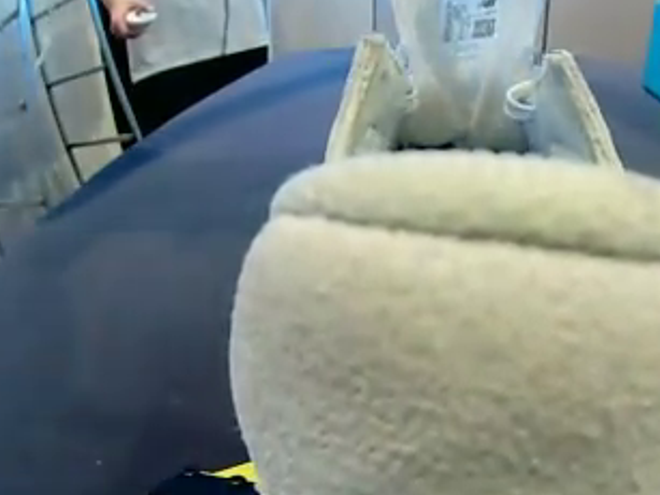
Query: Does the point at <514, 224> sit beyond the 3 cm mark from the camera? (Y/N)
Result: Y
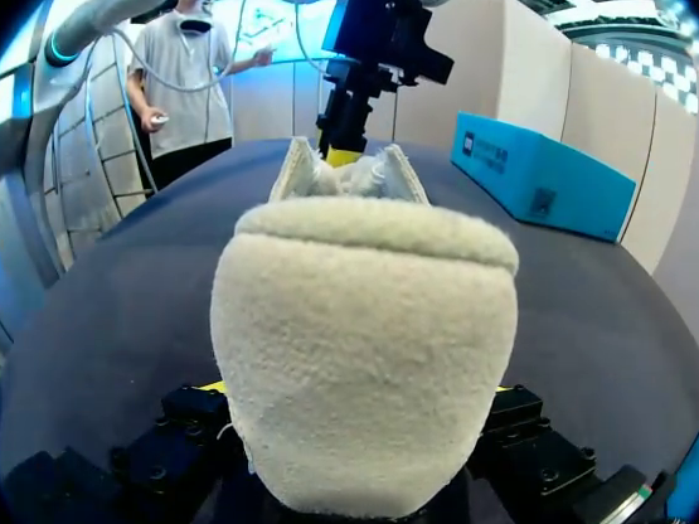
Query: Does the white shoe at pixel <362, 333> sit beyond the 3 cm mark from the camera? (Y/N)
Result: Y
